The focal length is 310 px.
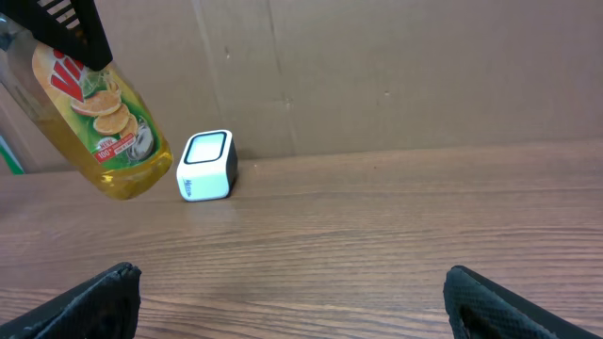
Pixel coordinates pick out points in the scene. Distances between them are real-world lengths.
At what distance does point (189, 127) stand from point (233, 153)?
167mm

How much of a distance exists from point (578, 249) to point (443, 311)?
0.17 meters

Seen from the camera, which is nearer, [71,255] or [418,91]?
[71,255]

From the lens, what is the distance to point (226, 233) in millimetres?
445

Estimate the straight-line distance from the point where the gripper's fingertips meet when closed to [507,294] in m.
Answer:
0.06

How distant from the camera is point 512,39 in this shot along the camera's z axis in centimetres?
48.8

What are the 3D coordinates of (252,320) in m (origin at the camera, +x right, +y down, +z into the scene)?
(-0.046, 0.152, 0.303)

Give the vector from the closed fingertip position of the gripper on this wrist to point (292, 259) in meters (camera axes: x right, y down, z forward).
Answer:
(-0.007, 0.077, 0.279)

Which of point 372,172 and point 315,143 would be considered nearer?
point 372,172

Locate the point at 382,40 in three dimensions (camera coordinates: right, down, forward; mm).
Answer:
(144, -222, 527)

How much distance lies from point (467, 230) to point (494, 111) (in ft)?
0.94

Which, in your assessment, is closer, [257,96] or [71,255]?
[71,255]

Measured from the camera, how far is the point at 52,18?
15.8 cm

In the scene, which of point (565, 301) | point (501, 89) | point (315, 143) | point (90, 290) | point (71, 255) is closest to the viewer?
point (90, 290)

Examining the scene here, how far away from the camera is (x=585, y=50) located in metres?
0.48

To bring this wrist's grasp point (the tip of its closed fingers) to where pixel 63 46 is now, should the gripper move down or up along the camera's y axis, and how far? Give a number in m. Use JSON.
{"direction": "up", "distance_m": 0.101}

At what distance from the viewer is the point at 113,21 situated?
61.0cm

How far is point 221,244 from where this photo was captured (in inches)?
16.65

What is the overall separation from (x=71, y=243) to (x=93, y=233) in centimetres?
3.3

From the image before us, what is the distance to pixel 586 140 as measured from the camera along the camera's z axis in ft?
1.73

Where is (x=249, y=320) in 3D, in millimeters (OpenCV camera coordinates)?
(-50, 152, 304)

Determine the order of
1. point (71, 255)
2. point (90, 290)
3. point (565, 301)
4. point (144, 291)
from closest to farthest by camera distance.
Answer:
1. point (90, 290)
2. point (565, 301)
3. point (144, 291)
4. point (71, 255)

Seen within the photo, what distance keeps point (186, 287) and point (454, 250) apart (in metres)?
0.31

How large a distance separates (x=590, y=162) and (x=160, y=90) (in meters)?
0.79

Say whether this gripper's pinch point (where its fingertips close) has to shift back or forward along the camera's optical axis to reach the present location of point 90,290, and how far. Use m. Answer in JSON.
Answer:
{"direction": "back", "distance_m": 0.022}

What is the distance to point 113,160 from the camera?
20.7cm

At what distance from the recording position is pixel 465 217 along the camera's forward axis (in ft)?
1.29
